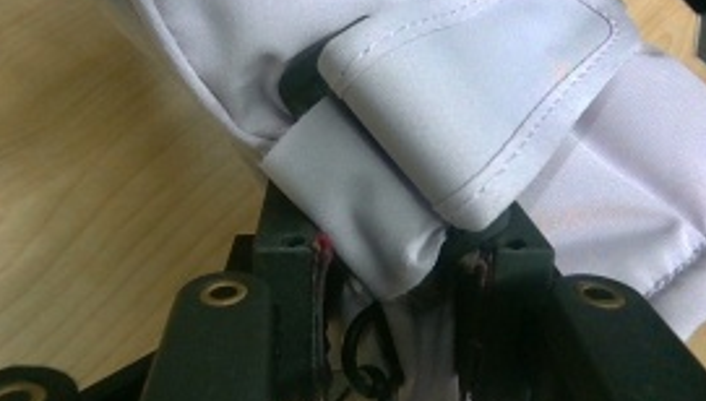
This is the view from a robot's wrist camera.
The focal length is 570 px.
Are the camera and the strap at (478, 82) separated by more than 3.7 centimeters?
yes

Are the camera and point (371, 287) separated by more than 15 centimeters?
no

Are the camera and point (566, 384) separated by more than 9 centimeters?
no

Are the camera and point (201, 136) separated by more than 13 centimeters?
yes

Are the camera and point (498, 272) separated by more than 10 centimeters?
no

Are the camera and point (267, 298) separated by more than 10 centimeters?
no

